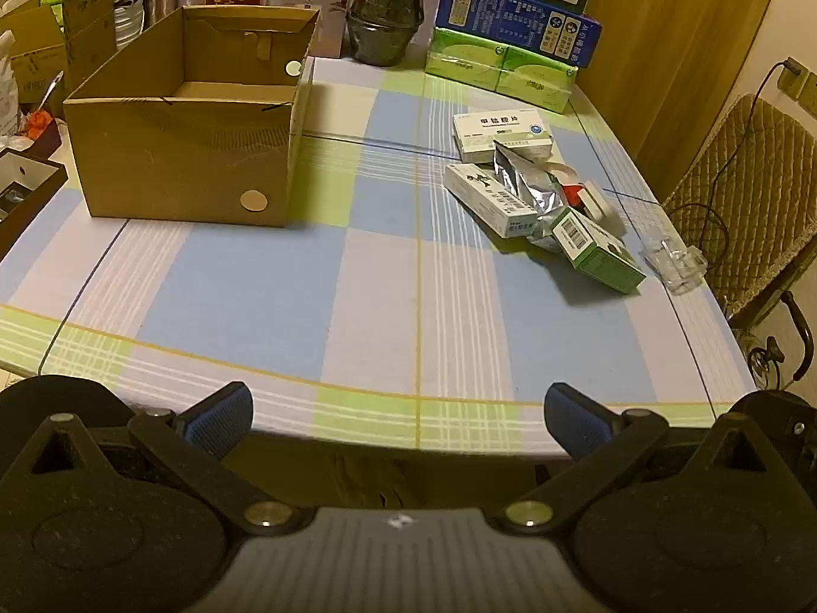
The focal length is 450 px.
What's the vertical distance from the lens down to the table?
28.0 cm
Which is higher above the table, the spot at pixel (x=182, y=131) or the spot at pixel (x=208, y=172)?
The spot at pixel (x=182, y=131)
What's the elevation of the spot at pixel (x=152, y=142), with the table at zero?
8.9 cm
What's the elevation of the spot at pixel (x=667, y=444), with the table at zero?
21.1 cm
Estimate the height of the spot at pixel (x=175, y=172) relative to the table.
5.8 cm
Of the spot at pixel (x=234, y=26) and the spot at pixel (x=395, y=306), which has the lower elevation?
The spot at pixel (x=395, y=306)
